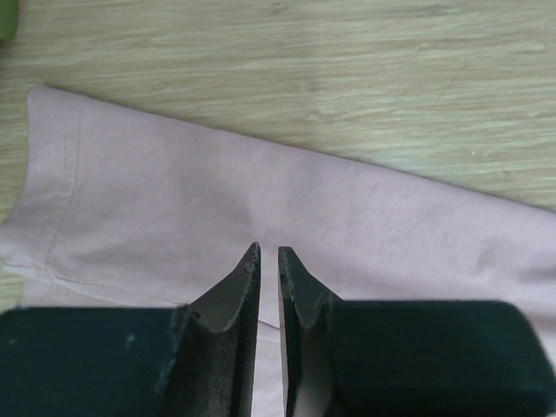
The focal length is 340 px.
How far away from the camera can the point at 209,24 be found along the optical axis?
0.580 feet

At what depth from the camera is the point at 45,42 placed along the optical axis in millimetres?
176

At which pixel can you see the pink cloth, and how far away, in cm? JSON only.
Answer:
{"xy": [217, 201], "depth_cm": 19.4}

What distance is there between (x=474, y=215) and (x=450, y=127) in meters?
0.054

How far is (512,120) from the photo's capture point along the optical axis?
0.623 feet

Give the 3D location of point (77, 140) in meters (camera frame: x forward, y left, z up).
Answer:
(0.186, 0.110, 0.039)

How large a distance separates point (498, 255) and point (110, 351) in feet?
0.746

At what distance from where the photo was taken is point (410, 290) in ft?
0.679

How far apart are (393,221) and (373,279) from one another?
0.120ft

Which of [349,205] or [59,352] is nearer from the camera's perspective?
[59,352]

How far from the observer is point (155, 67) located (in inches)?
7.09

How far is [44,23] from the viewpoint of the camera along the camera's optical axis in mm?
174

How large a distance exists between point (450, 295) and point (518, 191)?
7.3cm

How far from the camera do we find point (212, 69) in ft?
0.594

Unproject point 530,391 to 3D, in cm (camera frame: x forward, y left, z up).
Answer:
(2.9, -2.2, -1.6)

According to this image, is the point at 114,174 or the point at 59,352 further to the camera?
the point at 114,174

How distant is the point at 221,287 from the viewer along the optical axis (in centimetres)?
9.5

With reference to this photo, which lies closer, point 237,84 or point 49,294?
point 237,84
